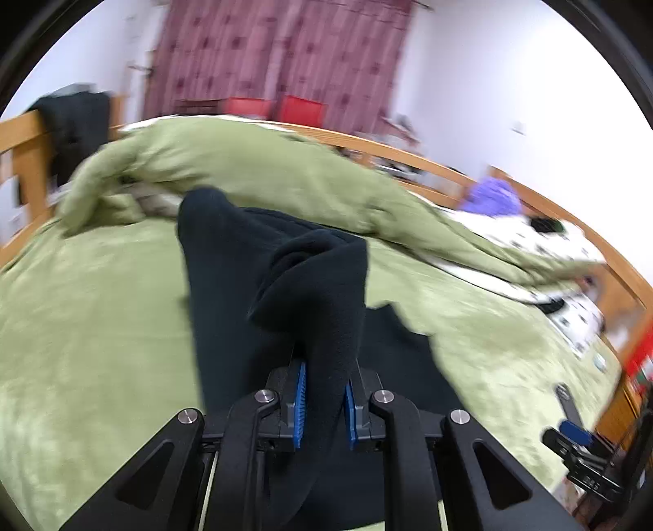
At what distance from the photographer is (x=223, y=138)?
0.50 meters

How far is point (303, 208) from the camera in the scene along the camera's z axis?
59.4 cm

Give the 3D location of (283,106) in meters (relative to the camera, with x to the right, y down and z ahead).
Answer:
(-0.326, -1.474, 1.690)

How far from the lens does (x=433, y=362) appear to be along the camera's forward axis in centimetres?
36.4

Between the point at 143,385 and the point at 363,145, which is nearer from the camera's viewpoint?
the point at 143,385

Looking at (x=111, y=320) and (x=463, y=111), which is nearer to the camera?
(x=111, y=320)

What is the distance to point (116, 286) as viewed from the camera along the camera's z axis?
0.34 m

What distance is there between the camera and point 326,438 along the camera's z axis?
0.311ft

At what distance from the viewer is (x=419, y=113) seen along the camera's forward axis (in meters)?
1.86

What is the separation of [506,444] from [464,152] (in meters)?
1.83

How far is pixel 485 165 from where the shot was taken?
4.107ft

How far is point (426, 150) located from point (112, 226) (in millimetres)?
2256

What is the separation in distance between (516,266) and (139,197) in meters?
1.19

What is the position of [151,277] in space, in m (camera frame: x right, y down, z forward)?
(-0.312, -0.013, 0.382)

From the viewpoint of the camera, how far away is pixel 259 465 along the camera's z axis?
0.166ft

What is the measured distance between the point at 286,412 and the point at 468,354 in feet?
1.47

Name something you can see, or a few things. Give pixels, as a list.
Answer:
- dark garment [277, 265]
- green bedspread [94, 326]

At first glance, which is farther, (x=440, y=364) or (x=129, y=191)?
(x=129, y=191)
